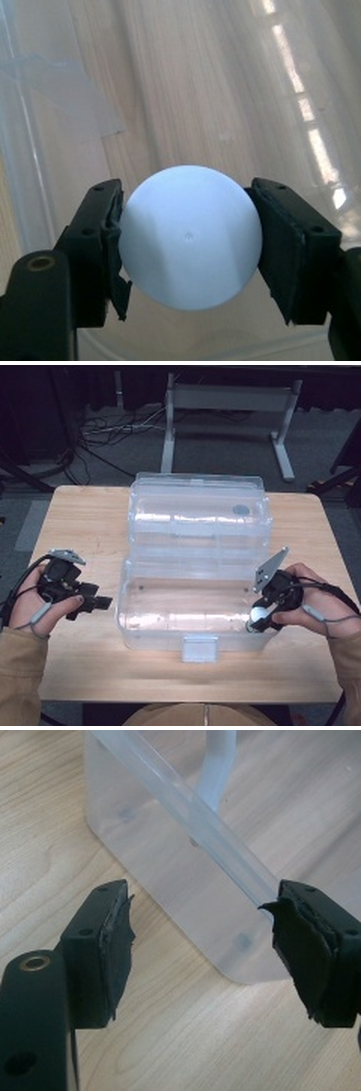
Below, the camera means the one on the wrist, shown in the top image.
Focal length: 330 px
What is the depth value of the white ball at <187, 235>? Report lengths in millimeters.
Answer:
78 millimeters
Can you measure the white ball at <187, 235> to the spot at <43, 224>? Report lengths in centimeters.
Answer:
13.6 centimeters
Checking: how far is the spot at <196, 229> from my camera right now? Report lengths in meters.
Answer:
0.078 meters
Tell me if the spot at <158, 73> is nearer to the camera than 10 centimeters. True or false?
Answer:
false
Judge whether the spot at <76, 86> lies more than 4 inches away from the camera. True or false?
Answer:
true
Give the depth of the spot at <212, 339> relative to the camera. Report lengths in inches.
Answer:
7.1 inches
